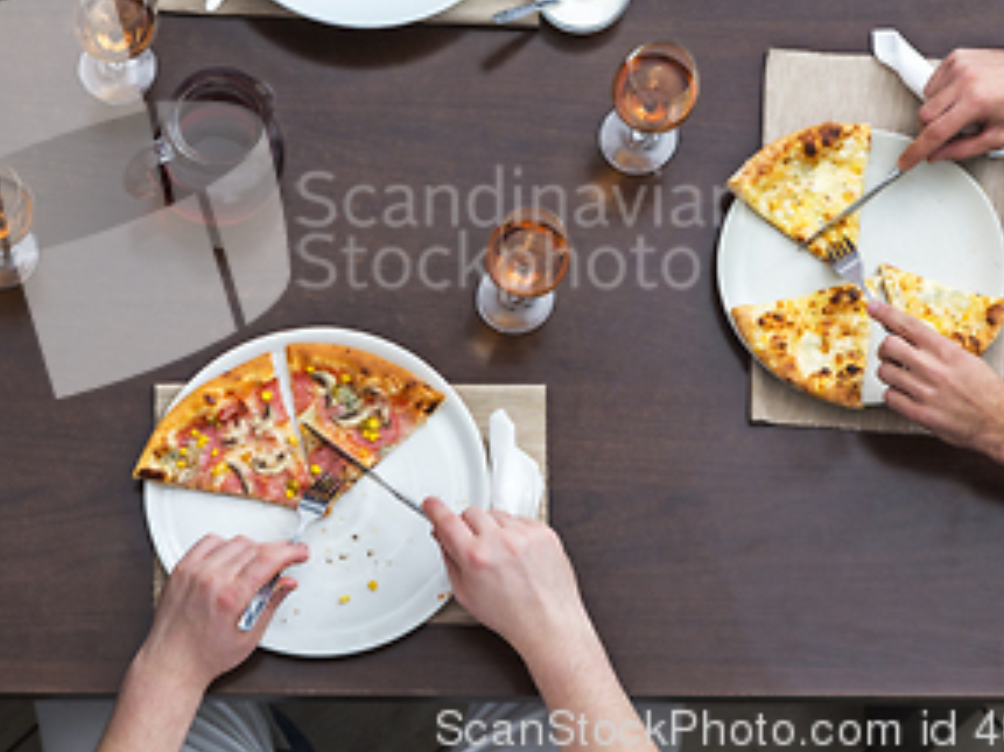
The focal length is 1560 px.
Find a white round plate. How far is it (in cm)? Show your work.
Pixel: (348, 522)
Endpoints: (166, 568), (477, 438)
Apparent size = sqrt((477 - 166)^2 + (568 - 438)^2) = 337 px
True size: about 31.1 cm
Depth = focal length * true size / apparent size = 1560 * 31.1 / 337 = 144.0 cm
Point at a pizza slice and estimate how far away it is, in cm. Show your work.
Pixel: (229, 438)
Endpoints: (141, 452), (295, 435)
Apparent size = sqrt((295 - 141)^2 + (452 - 435)^2) = 155 px
True size: about 14.4 cm
Depth = focal length * true size / apparent size = 1560 * 14.4 / 155 = 144.9 cm
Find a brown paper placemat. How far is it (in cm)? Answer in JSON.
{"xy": [253, 5], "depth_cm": 152.3}
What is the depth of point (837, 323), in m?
1.456
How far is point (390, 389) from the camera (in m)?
1.449
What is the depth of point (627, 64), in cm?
145.8
